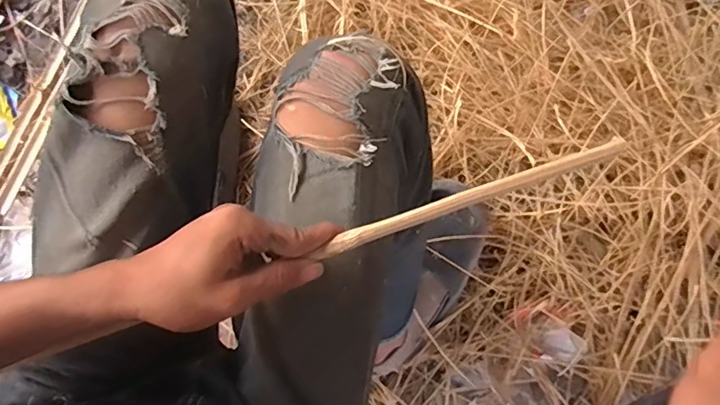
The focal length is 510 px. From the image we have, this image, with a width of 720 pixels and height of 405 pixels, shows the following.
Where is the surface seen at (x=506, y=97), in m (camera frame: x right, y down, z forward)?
(0.245, -0.177, 0.865)

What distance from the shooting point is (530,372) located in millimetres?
797

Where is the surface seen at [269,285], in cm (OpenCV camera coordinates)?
(-6.0, 5.5, 34.0)

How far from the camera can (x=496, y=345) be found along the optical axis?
808mm

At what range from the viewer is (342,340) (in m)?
0.419

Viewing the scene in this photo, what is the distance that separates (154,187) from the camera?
411 mm

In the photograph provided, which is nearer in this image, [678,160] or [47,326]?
[47,326]

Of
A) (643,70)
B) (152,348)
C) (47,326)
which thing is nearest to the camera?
(47,326)

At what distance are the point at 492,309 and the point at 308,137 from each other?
53.4 centimetres

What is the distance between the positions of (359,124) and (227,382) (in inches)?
10.21

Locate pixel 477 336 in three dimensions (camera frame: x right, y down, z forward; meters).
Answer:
(0.181, 0.206, 0.809)

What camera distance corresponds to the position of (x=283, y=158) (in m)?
0.399

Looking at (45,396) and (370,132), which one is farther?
(45,396)

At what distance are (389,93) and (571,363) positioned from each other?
1.871 feet

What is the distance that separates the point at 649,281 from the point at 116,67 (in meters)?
0.779

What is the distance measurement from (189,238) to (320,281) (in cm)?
12.1

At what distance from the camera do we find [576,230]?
0.833m

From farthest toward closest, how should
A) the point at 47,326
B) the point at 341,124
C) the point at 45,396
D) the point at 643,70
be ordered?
the point at 643,70 > the point at 45,396 > the point at 341,124 > the point at 47,326

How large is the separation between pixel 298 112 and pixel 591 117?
626 millimetres

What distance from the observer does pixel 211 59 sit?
1.366 feet

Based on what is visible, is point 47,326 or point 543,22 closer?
point 47,326

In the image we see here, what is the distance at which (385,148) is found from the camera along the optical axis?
0.404 m

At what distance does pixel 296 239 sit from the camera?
0.347m
